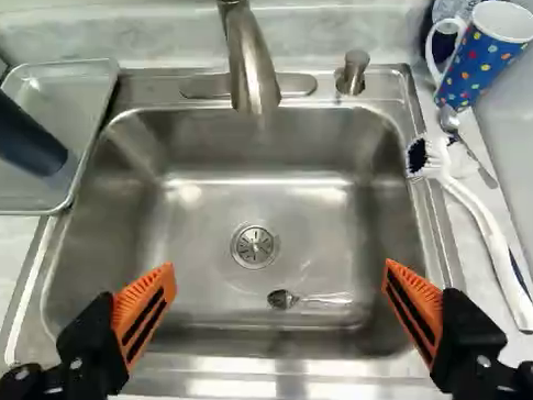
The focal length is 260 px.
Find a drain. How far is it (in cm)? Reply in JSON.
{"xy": [253, 245], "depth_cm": 61.3}
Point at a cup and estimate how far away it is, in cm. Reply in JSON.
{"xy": [500, 31], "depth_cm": 35.9}
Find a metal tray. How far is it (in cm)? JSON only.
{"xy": [65, 95], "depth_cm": 51.6}
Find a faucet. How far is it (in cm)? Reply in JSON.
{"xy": [256, 92], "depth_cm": 25.6}
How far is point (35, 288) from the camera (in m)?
0.370
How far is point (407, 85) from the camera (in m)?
0.491
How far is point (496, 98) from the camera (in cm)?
42.2
